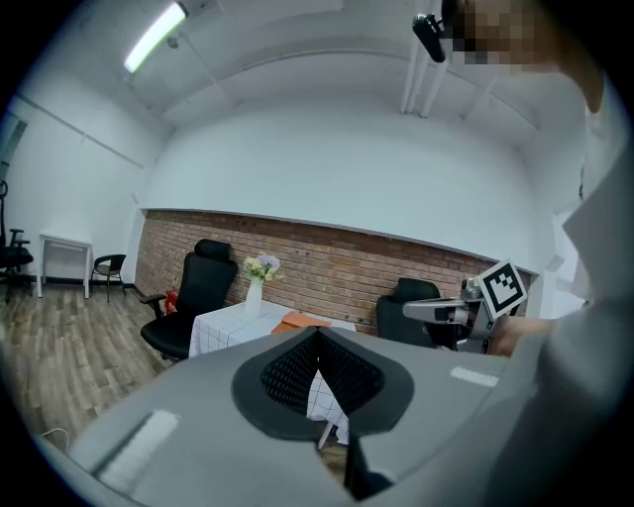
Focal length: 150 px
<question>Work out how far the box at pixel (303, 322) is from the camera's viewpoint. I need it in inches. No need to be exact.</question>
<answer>29 inches.</answer>
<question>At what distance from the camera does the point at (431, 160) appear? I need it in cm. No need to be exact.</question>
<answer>The camera is 96 centimetres from the point at (431, 160).</answer>
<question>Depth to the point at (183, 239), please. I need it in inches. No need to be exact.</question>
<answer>I'd estimate 57 inches.</answer>
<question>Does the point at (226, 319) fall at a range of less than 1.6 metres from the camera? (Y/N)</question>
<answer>Y</answer>
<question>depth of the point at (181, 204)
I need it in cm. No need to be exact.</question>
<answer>134 centimetres from the camera.</answer>
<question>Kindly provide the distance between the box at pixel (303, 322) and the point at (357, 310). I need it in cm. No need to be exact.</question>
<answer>49 centimetres or so.</answer>
